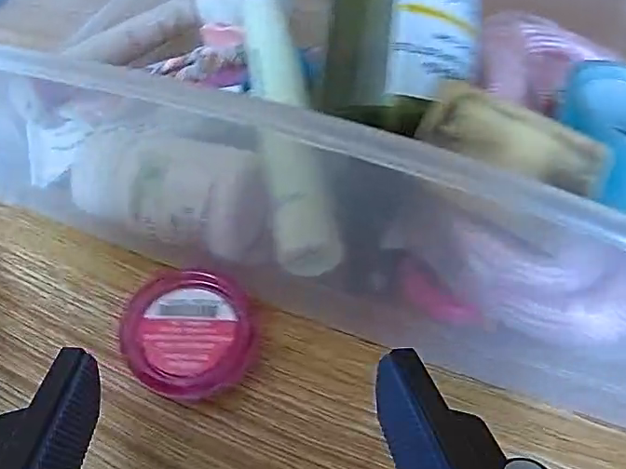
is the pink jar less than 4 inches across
Yep
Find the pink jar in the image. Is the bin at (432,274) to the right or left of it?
right
